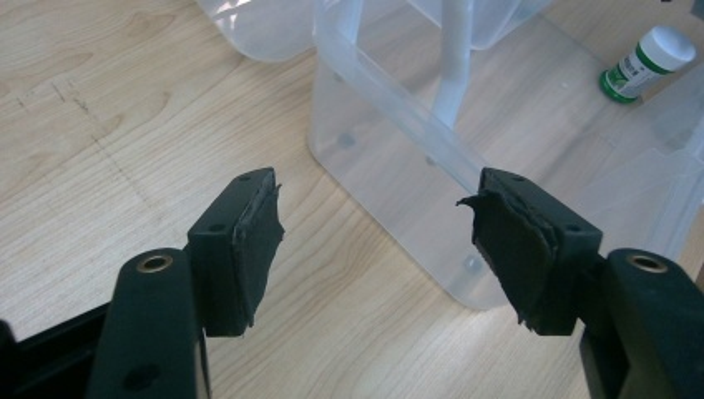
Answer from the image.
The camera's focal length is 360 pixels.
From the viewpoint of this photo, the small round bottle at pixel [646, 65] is 11.9 in away.
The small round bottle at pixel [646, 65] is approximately 1.3 in in width.
